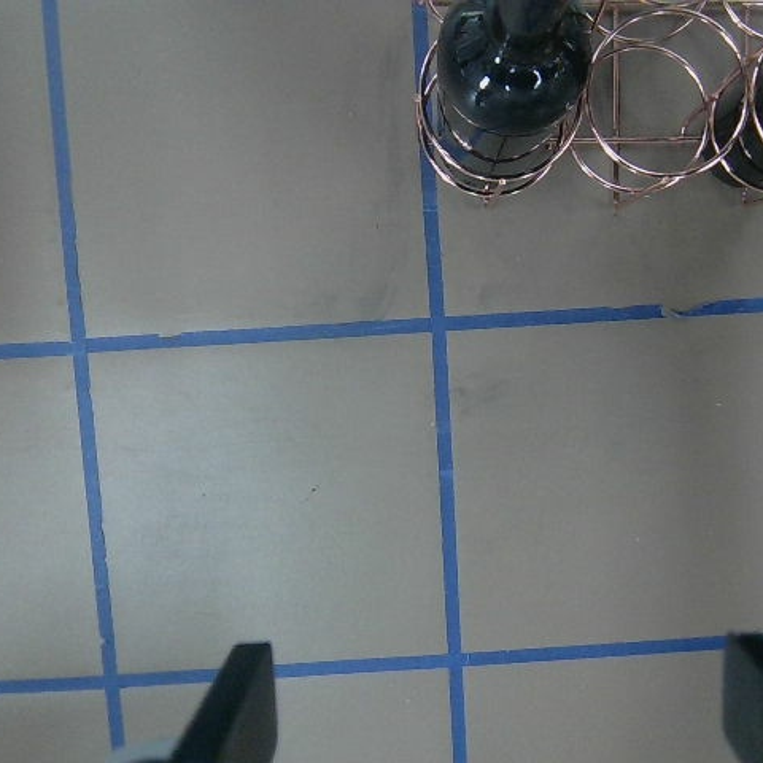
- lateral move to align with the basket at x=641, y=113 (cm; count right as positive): 12.2
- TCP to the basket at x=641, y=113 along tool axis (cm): 35.1
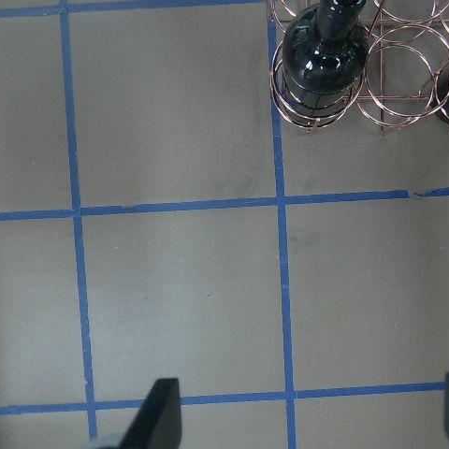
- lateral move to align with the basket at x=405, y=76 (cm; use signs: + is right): 13.9
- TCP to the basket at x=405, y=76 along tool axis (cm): 37.2
